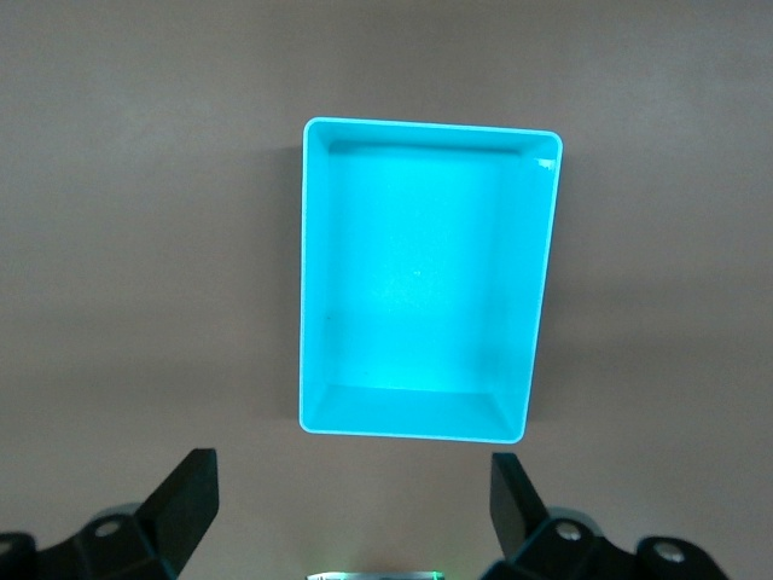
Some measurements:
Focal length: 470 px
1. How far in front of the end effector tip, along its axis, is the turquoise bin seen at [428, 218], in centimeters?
The approach-axis offset between the TCP and the turquoise bin seen at [428, 218] is 38.4 centimeters.
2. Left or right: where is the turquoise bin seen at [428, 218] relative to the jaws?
To reach the turquoise bin seen at [428, 218], the hand has to go right.
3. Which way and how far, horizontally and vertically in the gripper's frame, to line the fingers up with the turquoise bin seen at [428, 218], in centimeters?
To center the turquoise bin seen at [428, 218] on the tool axis, the gripper moves 5.8 centimeters right and 10.0 centimeters up.
